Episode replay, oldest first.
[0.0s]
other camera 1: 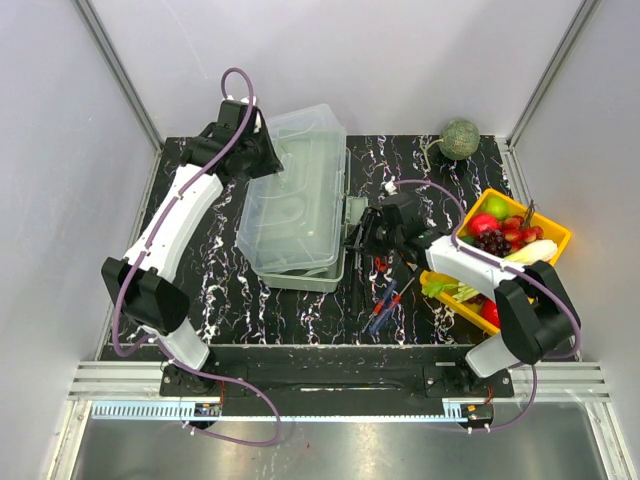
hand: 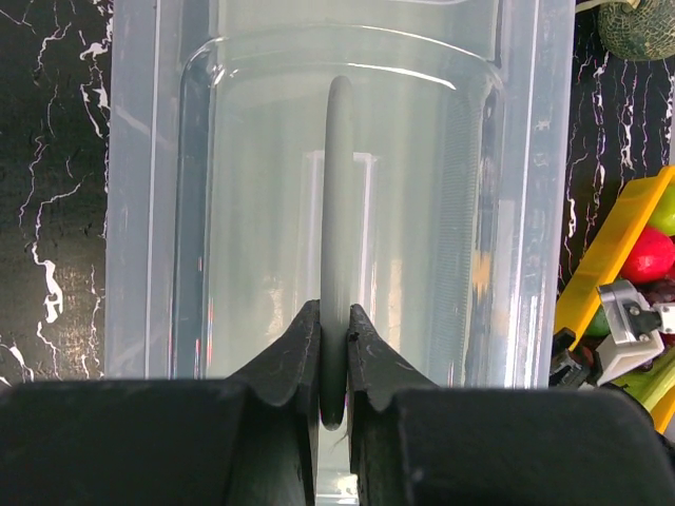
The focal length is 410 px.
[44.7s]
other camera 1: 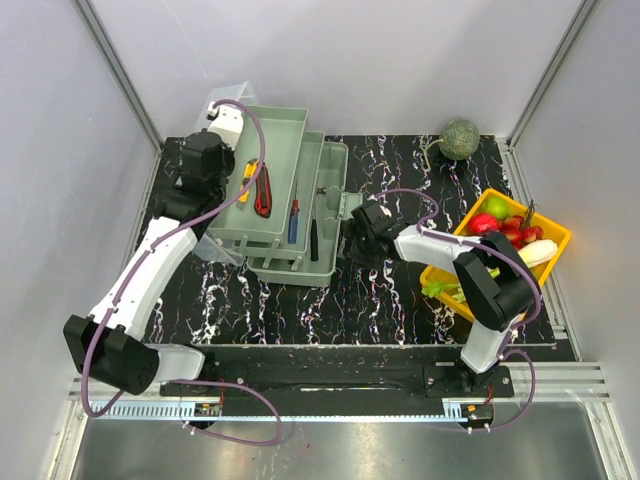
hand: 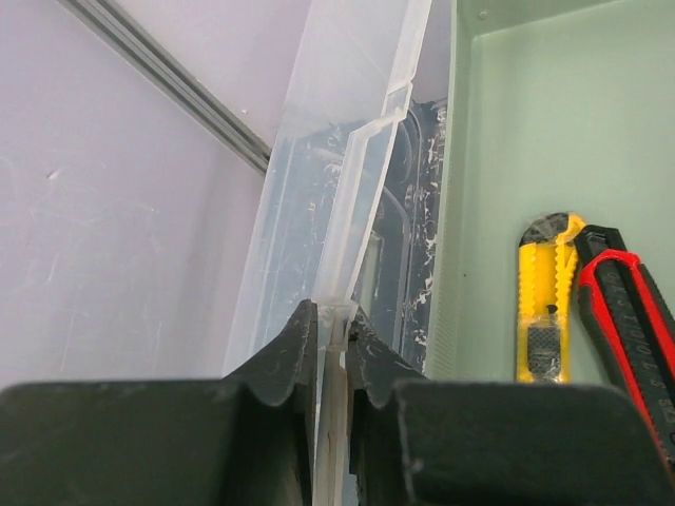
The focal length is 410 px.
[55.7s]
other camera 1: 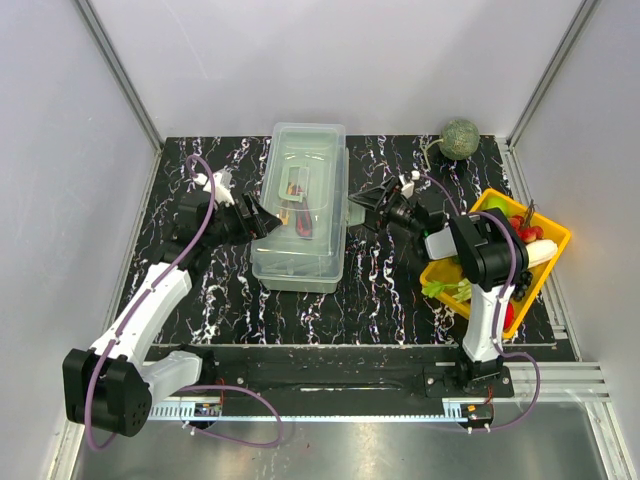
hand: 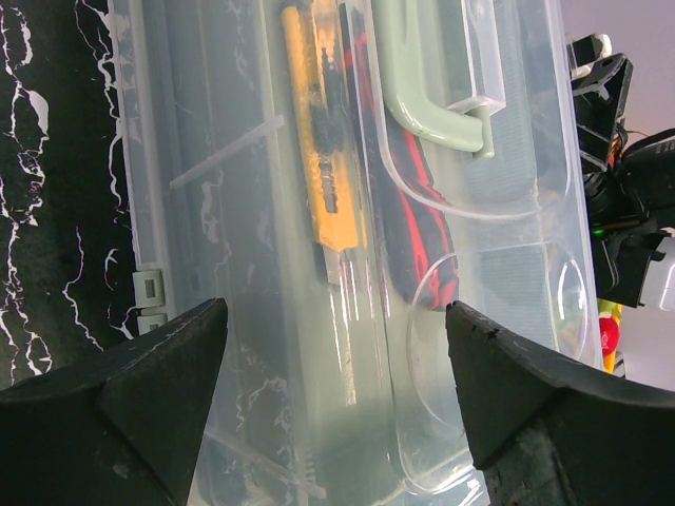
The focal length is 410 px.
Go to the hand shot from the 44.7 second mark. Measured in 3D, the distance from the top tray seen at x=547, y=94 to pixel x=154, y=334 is 451 mm.
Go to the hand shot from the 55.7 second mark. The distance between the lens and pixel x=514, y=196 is 198 mm.
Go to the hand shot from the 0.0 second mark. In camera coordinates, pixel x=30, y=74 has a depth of 323 mm.
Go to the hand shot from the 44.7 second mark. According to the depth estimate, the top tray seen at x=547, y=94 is 270 mm from the camera.
